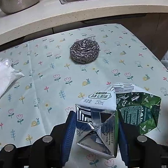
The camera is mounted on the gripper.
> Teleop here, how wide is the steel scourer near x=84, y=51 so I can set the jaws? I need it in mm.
About 75 millimetres.
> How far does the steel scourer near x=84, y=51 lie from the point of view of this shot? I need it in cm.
31.1 centimetres from the camera.
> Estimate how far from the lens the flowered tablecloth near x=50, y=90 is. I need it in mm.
Roughly 279 millimetres.
